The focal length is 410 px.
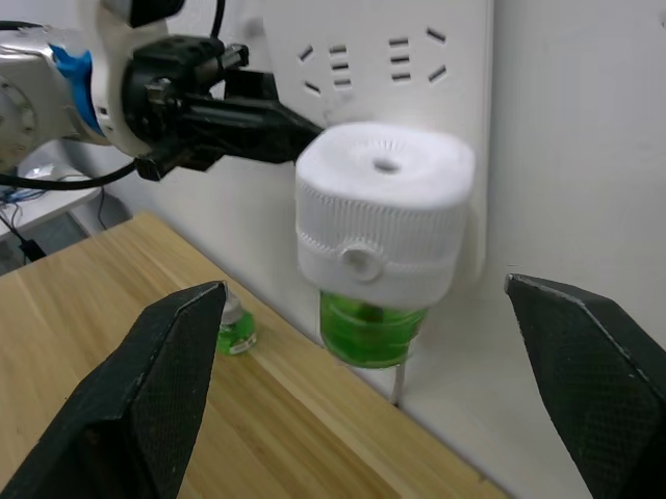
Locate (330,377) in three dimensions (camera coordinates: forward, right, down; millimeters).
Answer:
(383, -6, 119)

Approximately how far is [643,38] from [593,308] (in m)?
0.13

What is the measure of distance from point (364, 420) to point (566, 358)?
29.8 cm

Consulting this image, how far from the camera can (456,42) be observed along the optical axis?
0.480 feet

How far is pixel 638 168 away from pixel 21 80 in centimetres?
27.8

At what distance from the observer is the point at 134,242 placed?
58.7 centimetres

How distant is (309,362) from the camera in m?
0.40

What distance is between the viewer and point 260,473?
31.5cm

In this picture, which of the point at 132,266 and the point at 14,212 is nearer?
the point at 132,266

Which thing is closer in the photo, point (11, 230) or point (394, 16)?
point (394, 16)

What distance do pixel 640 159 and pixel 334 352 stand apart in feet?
0.50

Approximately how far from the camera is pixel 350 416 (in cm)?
35.2

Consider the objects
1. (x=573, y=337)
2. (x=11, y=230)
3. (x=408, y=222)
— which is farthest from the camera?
(x=11, y=230)

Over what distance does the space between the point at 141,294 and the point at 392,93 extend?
43.6cm

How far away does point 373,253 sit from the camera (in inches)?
4.83

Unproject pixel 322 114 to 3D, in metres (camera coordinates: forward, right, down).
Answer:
(0.176, -0.006, -0.060)

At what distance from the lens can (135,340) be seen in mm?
69

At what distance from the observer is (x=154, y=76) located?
182 mm

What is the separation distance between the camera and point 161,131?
7.51 inches

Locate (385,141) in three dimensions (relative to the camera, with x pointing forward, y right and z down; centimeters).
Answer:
(15.2, 1.8, -4.1)

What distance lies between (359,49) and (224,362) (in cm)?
33.2

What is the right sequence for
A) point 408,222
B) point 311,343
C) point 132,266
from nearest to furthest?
1. point 408,222
2. point 311,343
3. point 132,266

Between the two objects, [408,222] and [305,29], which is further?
[305,29]
